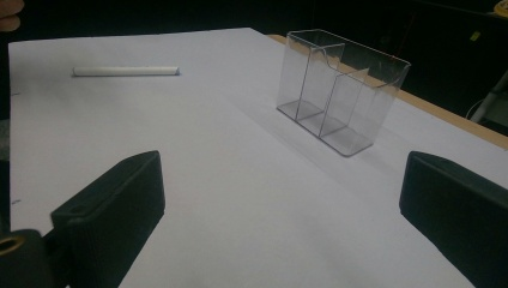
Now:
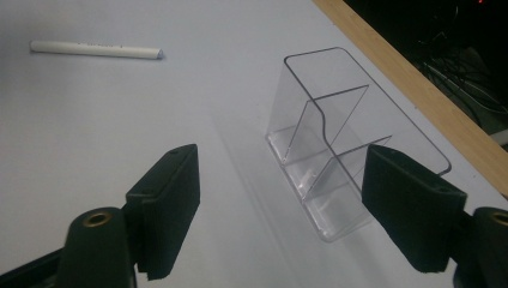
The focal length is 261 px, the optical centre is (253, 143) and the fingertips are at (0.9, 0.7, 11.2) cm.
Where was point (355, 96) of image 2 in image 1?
[339, 51]
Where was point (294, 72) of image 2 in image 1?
[297, 38]
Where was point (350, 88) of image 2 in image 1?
[335, 46]
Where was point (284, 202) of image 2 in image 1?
[305, 140]
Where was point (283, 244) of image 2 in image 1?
[315, 161]
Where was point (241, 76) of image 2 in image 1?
[245, 79]
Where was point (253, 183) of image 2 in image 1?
[276, 131]
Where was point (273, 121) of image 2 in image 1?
[280, 100]
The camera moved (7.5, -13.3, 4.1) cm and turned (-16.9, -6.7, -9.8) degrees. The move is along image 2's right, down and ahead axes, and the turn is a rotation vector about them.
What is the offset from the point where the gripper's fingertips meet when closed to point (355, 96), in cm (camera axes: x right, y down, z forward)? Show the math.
Same point in image 1: (339, 51)
Lens distortion: small
With the camera's turn undone = (339, 51) rotated by (16.9, 6.7, 9.8) degrees = (418, -33)
Disparity in y = -33 - 96 = -129 px
Pixels from centre = -33 - 143 = -176 px
Depth = (focal length × move down - pixels from centre × move ahead) / disparity = (261 × (-13.3) - (-176) × 4.1) / (-129) = (-3471.3 - (-721.6)) / (-129) = -2749.7 / (-129) = 21.3 cm
Right of the camera = (x - centre x) × depth / focal length = (355 - 253) × 21.3 / 261 = 8.3 cm
Down from the camera = (y - centre y) × depth / focal length = (96 - 143) × 21.3 / 261 = -3.8 cm
From the fingertips = (right, down, depth) - fingertips = (8.3, -3.8, 21.3) - (0.9, 0.7, 11.2) = (7.4, -4.5, 10.1) cm
Is that point where the fingertips would close? no
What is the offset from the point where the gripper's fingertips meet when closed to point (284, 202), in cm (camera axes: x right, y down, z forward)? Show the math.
Same point in image 1: (305, 140)
Lens distortion: small
With the camera's turn undone = (305, 140) rotated by (16.9, 6.7, 9.8) degrees = (347, 72)
Disparity in y = 72 - 202 = -130 px
Pixels from centre = 72 - 143 = -71 px
Depth = (focal length × move down - pixels from centre × move ahead) / disparity = (261 × (-13.3) - (-71) × 4.1) / (-130) = (-3471.3 - (-291.1)) / (-130) = -3180.2 / (-130) = 24.5 cm
Right of the camera = (x - centre x) × depth / focal length = (284 - 253) × 24.5 / 261 = 2.9 cm
Down from the camera = (y - centre y) × depth / focal length = (202 - 143) × 24.5 / 261 = 5.5 cm
From the fingertips = (right, down, depth) - fingertips = (2.9, 5.5, 24.5) - (0.9, 0.7, 11.2) = (2.0, 4.8, 13.3) cm
Is that point where the fingertips would close? no
